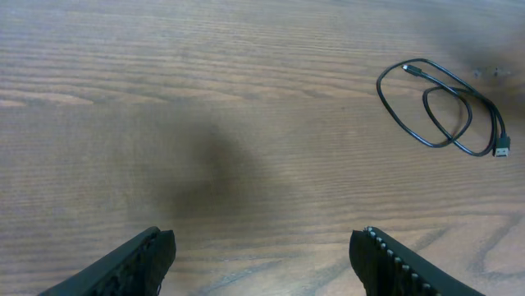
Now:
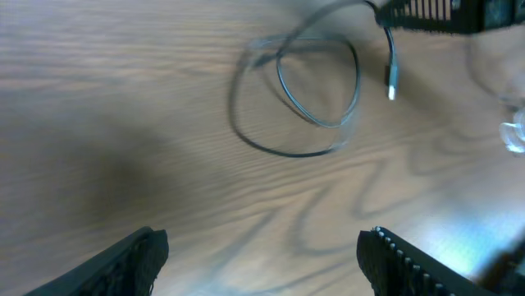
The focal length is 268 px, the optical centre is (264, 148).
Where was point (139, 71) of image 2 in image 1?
[270, 89]
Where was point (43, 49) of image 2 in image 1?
[202, 66]
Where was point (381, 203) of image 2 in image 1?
[512, 266]
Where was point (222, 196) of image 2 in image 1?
[331, 215]
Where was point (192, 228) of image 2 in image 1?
[300, 240]
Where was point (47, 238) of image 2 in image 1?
[188, 218]
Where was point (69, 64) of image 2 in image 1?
[218, 79]
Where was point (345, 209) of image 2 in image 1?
[462, 260]
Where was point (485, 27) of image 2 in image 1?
moved
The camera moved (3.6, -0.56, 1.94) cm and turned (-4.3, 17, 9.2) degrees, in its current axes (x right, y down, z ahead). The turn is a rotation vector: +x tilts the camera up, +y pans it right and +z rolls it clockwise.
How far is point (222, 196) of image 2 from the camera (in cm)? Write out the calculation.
Same point in image 1: (331, 215)
Lens distortion: small
With the camera's turn undone = (331, 215) rotated by (4.3, -17, -9.2) degrees = (258, 187)
Parallax in x = 258 − 222 = 36 px
Pixels from centre = 258 − 264 = -6 px
Depth = (focal length × move right − pixels from centre × move ahead) ÷ parallax = (268 × 3.6 − (-6) × 1.94) ÷ 36 = (964.8 − (-11.64)) ÷ 36 = 976.44 ÷ 36 = 27.1 cm
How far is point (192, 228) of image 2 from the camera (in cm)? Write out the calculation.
Same point in image 1: (300, 240)
Lens distortion: small
With the camera's turn undone = (300, 240) rotated by (4.3, -17, -9.2) degrees = (233, 217)
Parallax in x = 233 − 192 = 41 px
Pixels from centre = 233 − 264 = -31 px
Depth = (focal length × move right − pixels from centre × move ahead) ÷ parallax = (268 × 3.6 − (-31) × 1.94) ÷ 41 = (964.8 − (-60.14)) ÷ 41 = 1024.94 ÷ 41 = 25.0 cm
